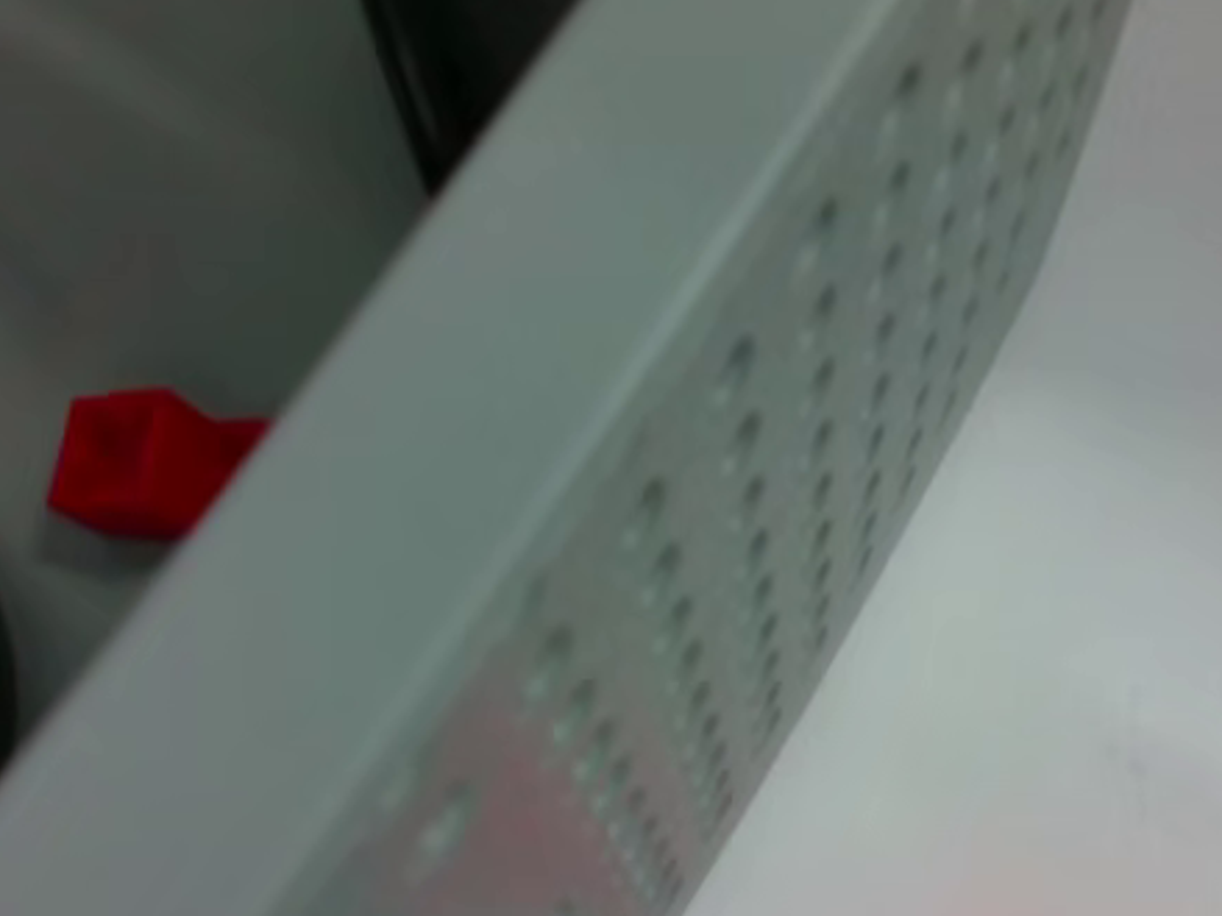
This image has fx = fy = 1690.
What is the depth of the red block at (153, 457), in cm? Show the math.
Real size ≈ 2.0 cm
Endpoints: (128, 535), (175, 392)
Apparent size = sqrt((175 - 128)^2 + (535 - 392)^2) = 151 px
Distance = focal length * real size / apparent size = 1690 * 2.0 / 151 = 22.4 cm
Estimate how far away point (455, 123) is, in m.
0.180
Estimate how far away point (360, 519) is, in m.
0.057
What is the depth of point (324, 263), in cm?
23.4
